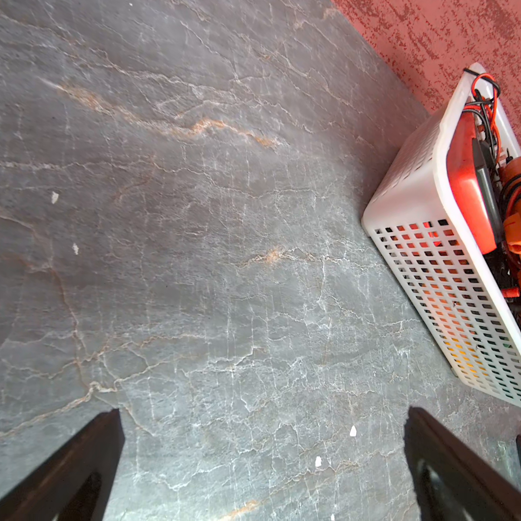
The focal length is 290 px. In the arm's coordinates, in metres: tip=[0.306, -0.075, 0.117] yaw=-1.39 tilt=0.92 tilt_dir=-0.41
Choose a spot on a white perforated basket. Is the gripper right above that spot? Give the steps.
White perforated basket: pixel (416, 226)
Spot straight below the gripper: (157, 385)
Error right in the picture ≈ 0.207 m
Error up in the picture ≈ 0.119 m
Picture right, in the arm's axes = (cos(yaw), sin(yaw)) = (cos(-1.39), sin(-1.39)) = (0.180, -0.984)
Picture up, in the arm's axes = (-sin(yaw), cos(yaw)) = (0.984, 0.180)
Move = error right × picture right + error up × picture up = 0.207 × (0.180, -0.984) + 0.119 × (0.984, 0.180) = (0.154, -0.182) m
Target = tip + move = (0.306, -0.075) + (0.154, -0.182) = (0.460, -0.257) m
Distance to move = √(0.154² + (-0.182)²) = 0.238 m
Lined up (within 0.02 m)? 0.238 ≥ 0.02, so no
